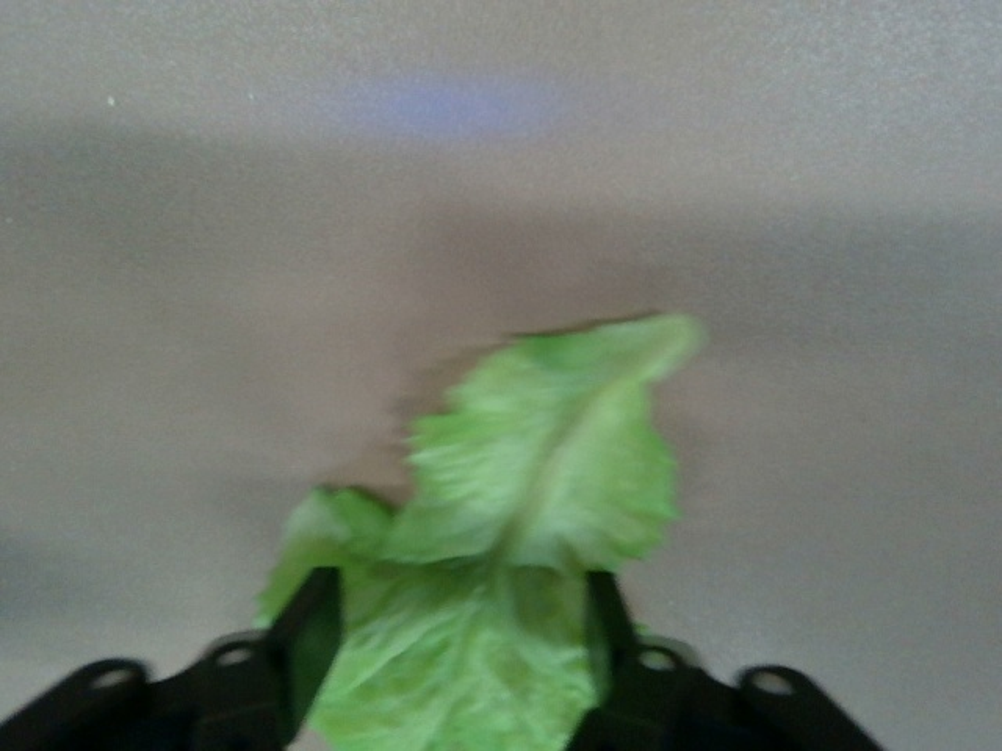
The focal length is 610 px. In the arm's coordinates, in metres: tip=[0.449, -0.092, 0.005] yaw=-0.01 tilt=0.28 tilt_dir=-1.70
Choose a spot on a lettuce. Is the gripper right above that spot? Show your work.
Lettuce: at (519, 515)
Spot straight below the gripper: (465, 598)
Offset right in the image ≈ 0.015 m
Offset up in the image ≈ 0.030 m
Image right, in the arm's axes = (cos(yaw), sin(yaw)) = (cos(-0.01), sin(-0.01)) = (1.000, -0.010)
Image up, in the arm's axes = (-sin(yaw), cos(yaw)) = (0.010, 1.000)
Move = offset right × image right + offset up × image up = 0.015 × (1.000, -0.010) + 0.030 × (0.010, 1.000) = (0.015, 0.030) m
Goal = tip + move = (0.449, -0.092) + (0.015, 0.030) = (0.464, -0.062) m
Distance to move = √(0.015² + 0.030²) = 0.034 m
Lined up (within 0.02 m)? 0.034 ≥ 0.02, so no
